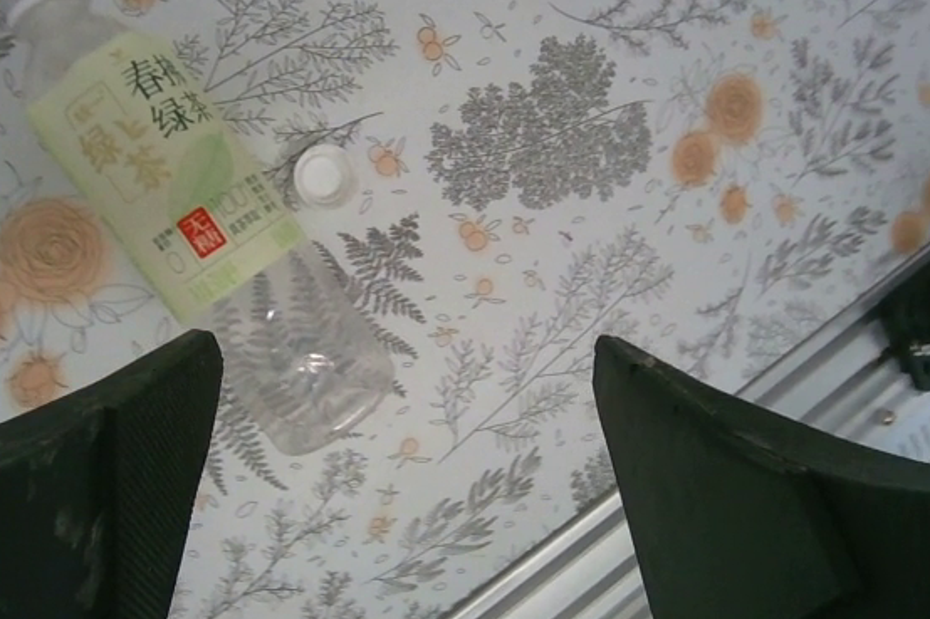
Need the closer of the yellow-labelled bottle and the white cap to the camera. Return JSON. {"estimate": "yellow-labelled bottle"}
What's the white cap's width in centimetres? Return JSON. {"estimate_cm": 2.8}
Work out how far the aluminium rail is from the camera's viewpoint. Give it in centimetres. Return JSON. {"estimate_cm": 36.6}
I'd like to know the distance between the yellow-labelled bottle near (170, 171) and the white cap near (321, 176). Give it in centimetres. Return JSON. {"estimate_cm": 8.5}
